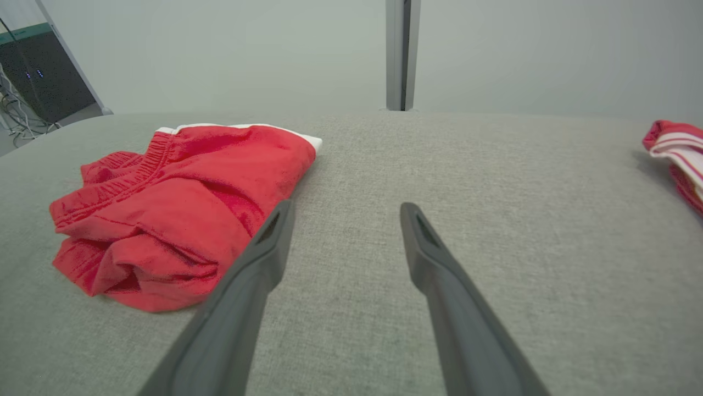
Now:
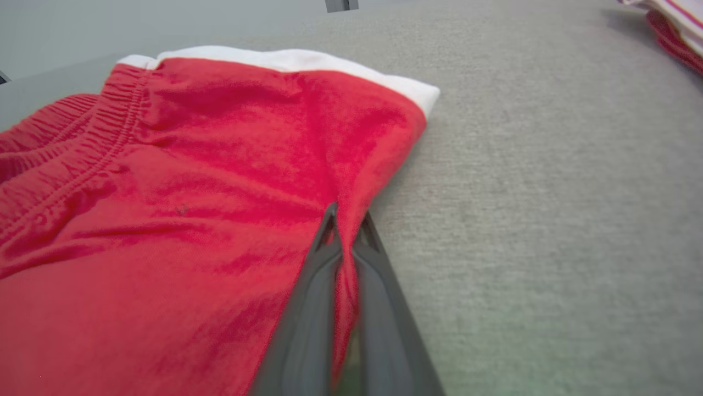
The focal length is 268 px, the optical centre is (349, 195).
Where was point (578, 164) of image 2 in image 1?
[611, 286]
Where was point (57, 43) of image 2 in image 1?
[155, 84]
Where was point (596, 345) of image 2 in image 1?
out of view
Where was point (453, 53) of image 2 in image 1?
[512, 175]
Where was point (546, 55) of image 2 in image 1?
[586, 189]
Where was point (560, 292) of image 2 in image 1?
[596, 381]
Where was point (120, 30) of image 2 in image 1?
[211, 84]
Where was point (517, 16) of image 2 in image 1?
[561, 147]
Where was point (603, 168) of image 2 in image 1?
[629, 292]
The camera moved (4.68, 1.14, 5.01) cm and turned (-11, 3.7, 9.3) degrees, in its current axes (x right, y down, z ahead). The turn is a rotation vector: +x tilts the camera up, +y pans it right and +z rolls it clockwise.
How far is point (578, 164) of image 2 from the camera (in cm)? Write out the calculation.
Same point in image 1: (611, 286)
Lens distortion: too large to triangulate
Estimated depth ≈ 10.3 cm
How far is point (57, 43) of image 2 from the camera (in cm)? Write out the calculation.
Same point in image 1: (155, 84)
Lens distortion: too large to triangulate
Estimated depth ≈ 61.1 cm
